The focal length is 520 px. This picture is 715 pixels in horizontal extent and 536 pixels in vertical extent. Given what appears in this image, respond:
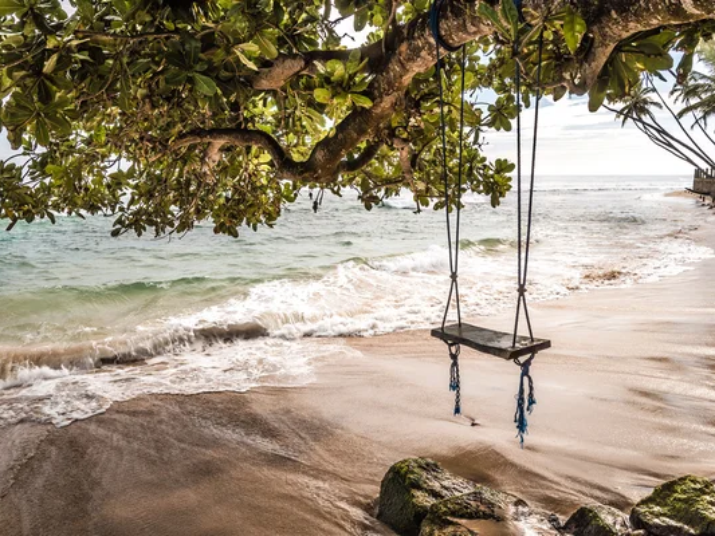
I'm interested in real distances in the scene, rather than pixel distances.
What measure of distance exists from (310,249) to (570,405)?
39.3 feet

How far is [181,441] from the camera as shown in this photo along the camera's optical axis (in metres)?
4.18

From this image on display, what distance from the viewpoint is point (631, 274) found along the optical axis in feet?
34.1

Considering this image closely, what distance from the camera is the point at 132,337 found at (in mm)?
7513

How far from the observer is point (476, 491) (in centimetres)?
276

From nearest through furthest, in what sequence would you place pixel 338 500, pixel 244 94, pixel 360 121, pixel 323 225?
pixel 244 94
pixel 360 121
pixel 338 500
pixel 323 225

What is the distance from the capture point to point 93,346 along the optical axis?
23.5 ft

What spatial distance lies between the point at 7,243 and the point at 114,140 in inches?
717

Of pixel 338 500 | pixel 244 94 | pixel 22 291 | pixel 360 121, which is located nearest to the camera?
pixel 244 94

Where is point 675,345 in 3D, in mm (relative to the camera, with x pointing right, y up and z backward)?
(3382, -820, -5509)

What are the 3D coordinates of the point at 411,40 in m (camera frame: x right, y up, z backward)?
(0.23, 0.95, -2.20)

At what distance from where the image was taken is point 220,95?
2.15 metres

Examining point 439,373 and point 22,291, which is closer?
point 439,373

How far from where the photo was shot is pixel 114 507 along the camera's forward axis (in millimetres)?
3276

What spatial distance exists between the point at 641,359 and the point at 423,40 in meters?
4.39

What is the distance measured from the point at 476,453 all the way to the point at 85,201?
3.15 metres

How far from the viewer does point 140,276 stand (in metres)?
12.2

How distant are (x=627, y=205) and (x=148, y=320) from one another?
1268 inches

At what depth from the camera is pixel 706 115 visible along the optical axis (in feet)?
85.8

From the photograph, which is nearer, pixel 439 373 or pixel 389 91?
pixel 389 91

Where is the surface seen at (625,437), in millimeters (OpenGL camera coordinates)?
(1876, -1186, -3628)

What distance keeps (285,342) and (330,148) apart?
4.76 m

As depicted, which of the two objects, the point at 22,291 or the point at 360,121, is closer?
the point at 360,121
